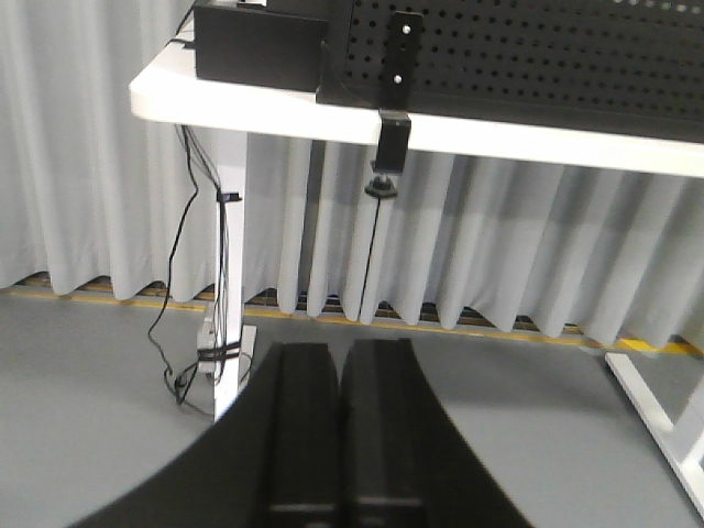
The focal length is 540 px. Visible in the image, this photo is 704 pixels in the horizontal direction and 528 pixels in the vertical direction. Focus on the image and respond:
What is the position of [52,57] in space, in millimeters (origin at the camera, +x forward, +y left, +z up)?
(1226, 646, 410)

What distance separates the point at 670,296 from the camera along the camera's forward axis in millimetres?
1579

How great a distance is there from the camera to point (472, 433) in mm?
1289

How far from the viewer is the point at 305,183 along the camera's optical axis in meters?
1.34

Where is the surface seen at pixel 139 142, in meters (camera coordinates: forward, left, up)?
(1.355, 0.499, 0.243)

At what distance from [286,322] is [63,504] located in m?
0.70

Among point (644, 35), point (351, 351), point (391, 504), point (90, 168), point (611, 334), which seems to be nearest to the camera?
point (391, 504)

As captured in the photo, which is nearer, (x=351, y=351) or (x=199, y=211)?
(x=351, y=351)

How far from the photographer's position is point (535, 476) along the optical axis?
1215mm

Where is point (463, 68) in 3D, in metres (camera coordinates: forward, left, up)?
(0.545, -0.124, 0.171)

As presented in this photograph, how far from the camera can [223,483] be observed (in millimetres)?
71

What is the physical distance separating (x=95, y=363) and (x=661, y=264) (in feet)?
5.09

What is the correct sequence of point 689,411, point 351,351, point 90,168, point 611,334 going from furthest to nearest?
point 611,334
point 90,168
point 689,411
point 351,351

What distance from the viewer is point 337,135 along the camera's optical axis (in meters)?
0.55

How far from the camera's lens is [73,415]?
47.18 inches

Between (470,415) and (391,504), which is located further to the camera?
(470,415)

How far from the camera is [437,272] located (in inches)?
60.95

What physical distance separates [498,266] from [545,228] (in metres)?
0.17

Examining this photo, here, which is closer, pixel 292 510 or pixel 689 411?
pixel 292 510

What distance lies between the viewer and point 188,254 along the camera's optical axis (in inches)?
57.93

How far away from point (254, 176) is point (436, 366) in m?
0.70

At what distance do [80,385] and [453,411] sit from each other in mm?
893

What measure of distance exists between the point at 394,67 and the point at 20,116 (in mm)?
1083
